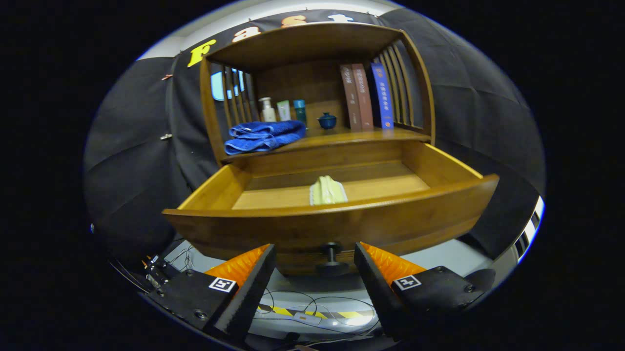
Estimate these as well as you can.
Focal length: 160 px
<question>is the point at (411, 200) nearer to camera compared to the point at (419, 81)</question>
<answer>Yes.</answer>
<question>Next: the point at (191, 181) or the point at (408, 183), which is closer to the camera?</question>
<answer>The point at (408, 183).</answer>
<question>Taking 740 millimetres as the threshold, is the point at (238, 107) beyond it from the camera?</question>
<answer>No.</answer>
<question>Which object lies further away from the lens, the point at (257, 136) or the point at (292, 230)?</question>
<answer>The point at (257, 136).</answer>
